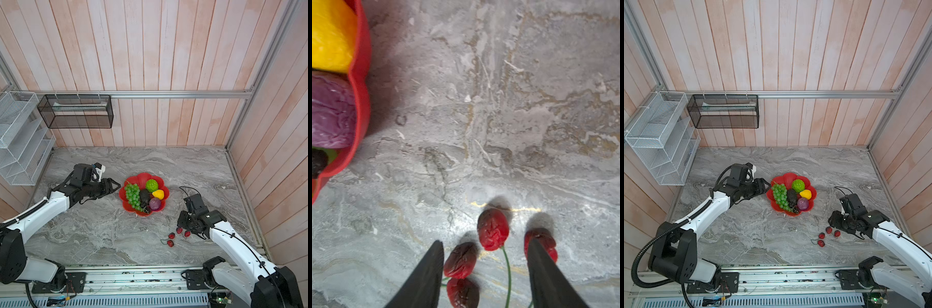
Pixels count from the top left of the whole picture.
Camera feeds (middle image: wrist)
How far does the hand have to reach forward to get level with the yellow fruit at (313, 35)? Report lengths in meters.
0.077 meters.
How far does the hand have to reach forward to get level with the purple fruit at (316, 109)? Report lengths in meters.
0.065 meters.
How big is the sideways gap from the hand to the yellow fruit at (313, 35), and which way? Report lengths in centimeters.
Left: 11.4 centimeters.
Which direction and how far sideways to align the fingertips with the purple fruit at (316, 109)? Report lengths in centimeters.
Left: 12.0 centimeters.
